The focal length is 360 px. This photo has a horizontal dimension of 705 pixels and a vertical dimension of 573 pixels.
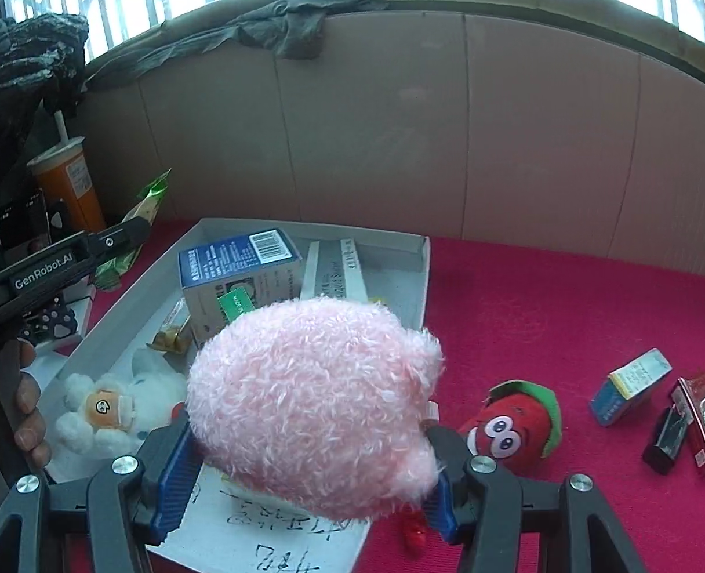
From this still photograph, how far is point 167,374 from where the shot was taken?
215 mm

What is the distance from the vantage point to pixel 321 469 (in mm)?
75

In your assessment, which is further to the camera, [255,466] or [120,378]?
[120,378]

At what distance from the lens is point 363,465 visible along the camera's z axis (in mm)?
75

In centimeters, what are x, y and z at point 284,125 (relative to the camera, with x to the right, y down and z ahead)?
(-7.1, -18.1, 36.6)

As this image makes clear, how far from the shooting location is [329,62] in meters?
0.313

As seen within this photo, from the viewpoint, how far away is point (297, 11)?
28.0cm

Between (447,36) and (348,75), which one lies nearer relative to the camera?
(447,36)

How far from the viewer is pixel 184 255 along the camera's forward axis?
23.6 centimetres

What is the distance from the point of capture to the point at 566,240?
1.206 ft

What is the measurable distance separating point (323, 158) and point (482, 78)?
196mm

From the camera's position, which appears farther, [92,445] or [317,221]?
[317,221]

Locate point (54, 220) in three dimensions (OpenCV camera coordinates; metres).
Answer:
(-0.322, -0.079, 0.286)

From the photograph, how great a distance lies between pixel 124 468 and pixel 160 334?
22.5cm

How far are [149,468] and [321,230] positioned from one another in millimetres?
305

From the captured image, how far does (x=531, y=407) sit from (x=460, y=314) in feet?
0.447

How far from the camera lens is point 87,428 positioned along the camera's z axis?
0.155 m

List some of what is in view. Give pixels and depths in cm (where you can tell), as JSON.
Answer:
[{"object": "red cloth", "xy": [675, 546]}, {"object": "black lighter", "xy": [665, 439]}, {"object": "small blue box", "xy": [630, 384]}, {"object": "white plush toy", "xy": [117, 413], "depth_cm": 16.9}, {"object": "white tray", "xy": [250, 558], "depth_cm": 15.2}, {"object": "red strawberry plush", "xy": [511, 424], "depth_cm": 17.4}]
